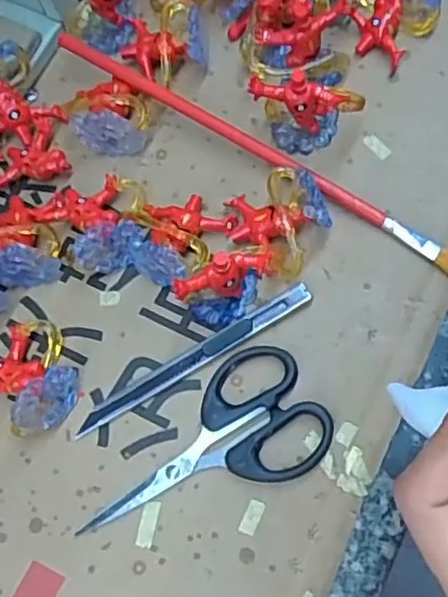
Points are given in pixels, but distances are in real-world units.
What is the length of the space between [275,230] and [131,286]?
82 millimetres

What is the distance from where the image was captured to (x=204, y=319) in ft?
1.10

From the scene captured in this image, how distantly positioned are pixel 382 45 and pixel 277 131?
8.2cm

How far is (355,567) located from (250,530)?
0.173 ft

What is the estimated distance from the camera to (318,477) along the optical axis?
0.30 m

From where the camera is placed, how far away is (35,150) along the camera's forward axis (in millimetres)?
377

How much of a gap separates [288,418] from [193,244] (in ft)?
0.33

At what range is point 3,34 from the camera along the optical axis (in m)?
0.41

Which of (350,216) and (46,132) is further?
(46,132)

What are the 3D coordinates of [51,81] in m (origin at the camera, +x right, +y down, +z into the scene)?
(-0.104, -0.132, 0.411)

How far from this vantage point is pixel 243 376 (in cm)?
32.4

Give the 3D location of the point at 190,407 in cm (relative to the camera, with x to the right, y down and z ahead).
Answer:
(-1.7, 5.5, 32.3)

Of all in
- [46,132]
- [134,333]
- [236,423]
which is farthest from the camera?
[46,132]

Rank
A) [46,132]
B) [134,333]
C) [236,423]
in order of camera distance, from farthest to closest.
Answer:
[46,132] → [134,333] → [236,423]

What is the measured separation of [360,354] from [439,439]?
145 mm

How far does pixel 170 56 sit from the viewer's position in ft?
1.24

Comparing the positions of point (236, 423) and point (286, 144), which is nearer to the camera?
point (236, 423)

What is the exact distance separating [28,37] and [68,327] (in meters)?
0.18

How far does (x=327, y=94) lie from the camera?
33.3cm

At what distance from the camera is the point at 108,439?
0.32m

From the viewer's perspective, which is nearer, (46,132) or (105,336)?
(105,336)

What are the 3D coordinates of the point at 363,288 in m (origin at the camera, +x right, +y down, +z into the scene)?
(0.073, -0.005, 0.332)

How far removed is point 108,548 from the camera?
0.998 ft
